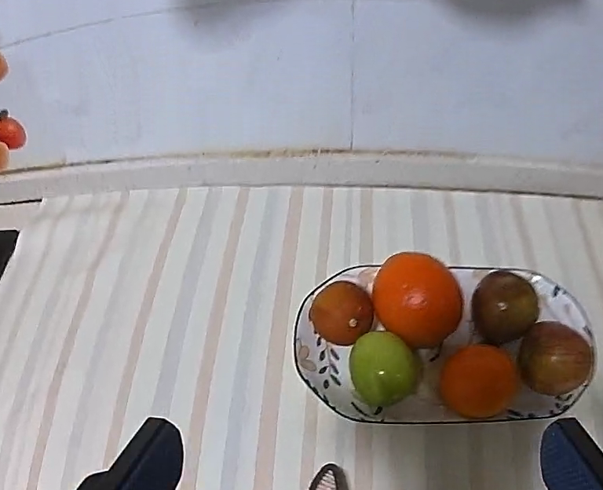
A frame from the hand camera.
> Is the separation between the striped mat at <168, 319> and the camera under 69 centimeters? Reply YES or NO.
YES.
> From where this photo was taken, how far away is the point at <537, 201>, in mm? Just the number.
529
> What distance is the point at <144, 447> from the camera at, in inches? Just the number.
3.7
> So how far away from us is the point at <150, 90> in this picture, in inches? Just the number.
19.2
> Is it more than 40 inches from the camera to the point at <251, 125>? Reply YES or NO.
NO.
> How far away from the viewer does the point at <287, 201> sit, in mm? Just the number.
554
